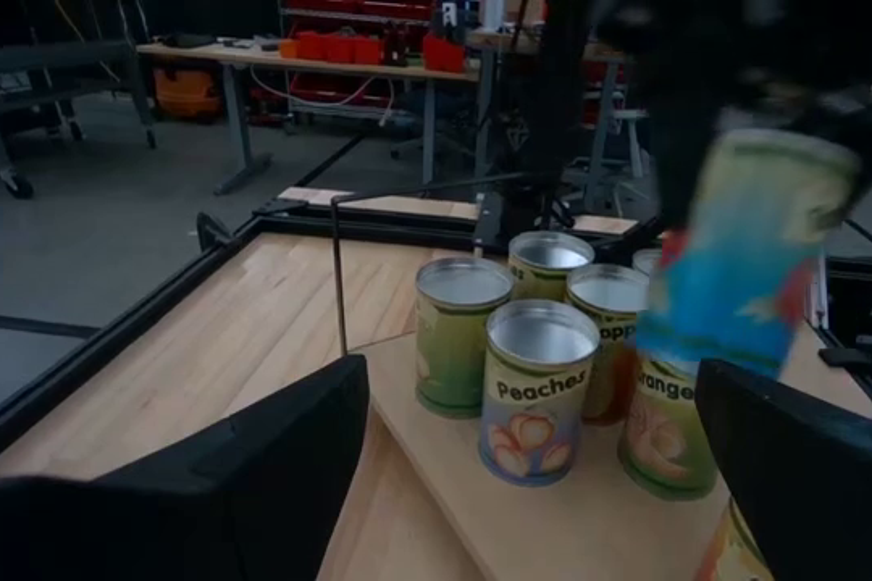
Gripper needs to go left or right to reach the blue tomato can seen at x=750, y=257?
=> Right.
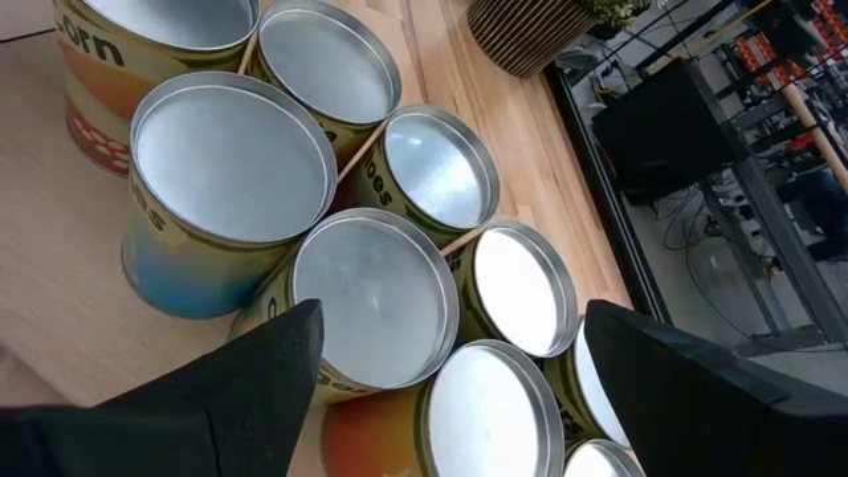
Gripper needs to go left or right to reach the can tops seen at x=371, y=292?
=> Left.
